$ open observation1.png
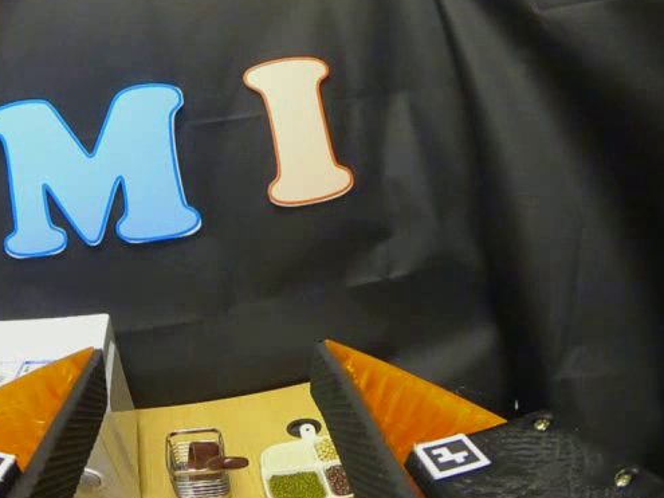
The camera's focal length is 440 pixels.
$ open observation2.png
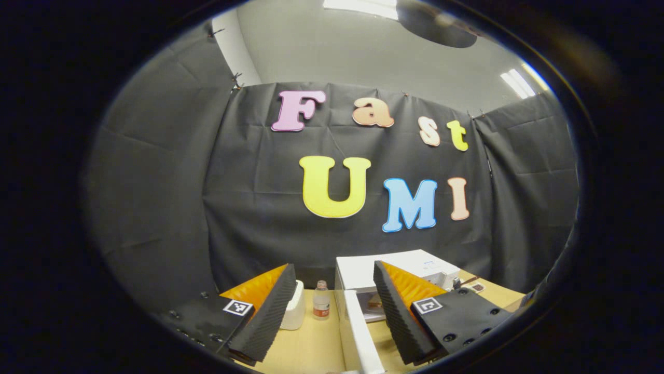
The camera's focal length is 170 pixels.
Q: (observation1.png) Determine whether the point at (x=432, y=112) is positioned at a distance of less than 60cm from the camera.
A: no
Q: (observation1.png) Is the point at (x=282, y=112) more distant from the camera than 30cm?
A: yes
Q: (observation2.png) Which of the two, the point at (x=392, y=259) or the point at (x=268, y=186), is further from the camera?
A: the point at (x=268, y=186)
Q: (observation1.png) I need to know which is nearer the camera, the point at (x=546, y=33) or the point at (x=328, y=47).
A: the point at (x=546, y=33)
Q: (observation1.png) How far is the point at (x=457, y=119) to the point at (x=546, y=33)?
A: 27.7cm
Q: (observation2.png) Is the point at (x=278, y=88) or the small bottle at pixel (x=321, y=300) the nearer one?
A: the small bottle at pixel (x=321, y=300)
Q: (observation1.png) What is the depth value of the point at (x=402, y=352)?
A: 88.8cm
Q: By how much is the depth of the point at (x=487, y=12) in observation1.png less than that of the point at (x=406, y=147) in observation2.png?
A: 16.7cm
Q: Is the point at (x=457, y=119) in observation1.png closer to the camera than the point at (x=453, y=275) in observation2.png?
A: no
